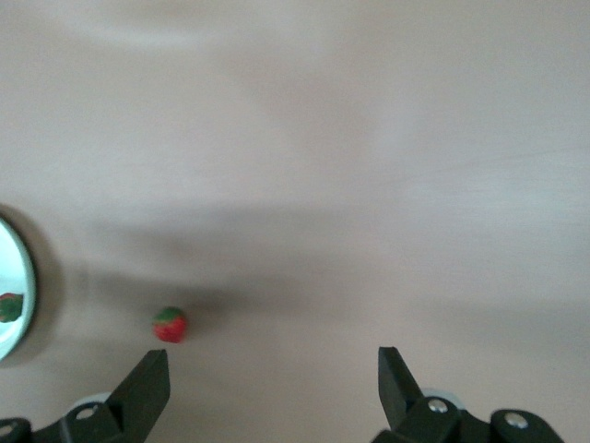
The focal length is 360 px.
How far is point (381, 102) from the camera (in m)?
0.326
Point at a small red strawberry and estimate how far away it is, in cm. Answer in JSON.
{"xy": [169, 323], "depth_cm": 35.8}
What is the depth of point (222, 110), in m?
0.354
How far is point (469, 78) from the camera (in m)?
0.311
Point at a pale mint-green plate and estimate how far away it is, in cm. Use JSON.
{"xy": [17, 272], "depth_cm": 40.0}
